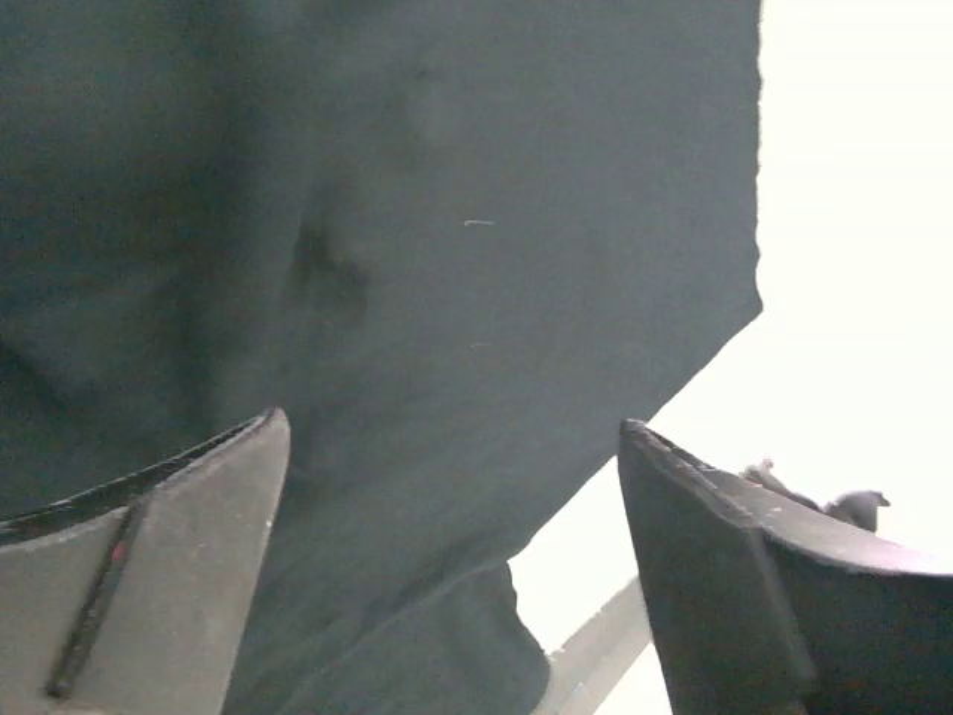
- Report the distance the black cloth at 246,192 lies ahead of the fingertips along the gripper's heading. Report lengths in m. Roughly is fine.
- About 0.10m.
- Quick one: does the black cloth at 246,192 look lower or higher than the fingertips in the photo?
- Higher.
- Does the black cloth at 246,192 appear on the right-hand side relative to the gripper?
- No.
